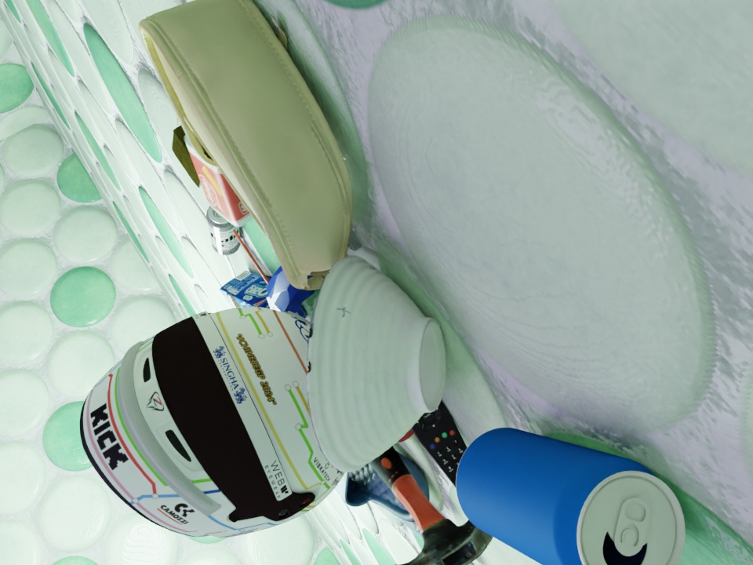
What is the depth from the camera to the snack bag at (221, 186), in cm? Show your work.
Edges: (185, 138), (244, 223)
Physical size across the line of sight ≈ 12.8 cm
Size in the image = √((244 − 185)² + (223 − 138)²) = 103 px
Focal length ≈ 720 px
Distance from the camera = focal length × physical size / size in the image = 720 × 12.8 / 103 = 89.5 cm
